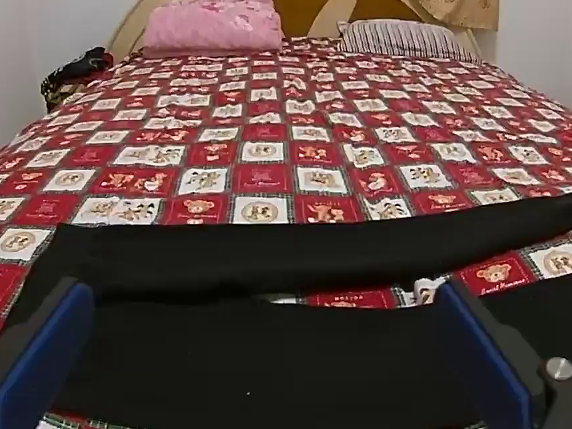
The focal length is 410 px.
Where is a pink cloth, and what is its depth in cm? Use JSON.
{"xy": [222, 23], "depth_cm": 154.7}
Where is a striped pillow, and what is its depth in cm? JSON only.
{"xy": [366, 35], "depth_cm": 161.0}
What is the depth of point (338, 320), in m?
0.35
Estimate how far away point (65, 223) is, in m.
0.51
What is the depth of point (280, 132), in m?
0.81
